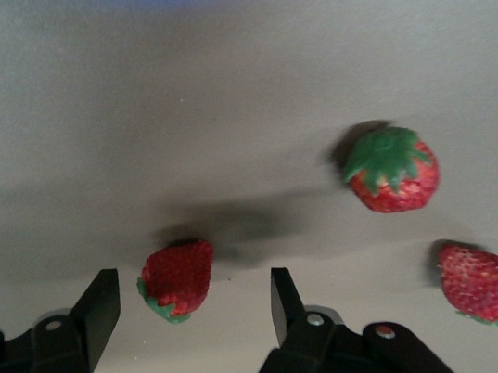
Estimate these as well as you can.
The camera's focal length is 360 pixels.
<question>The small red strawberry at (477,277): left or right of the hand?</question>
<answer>Easy: right.</answer>
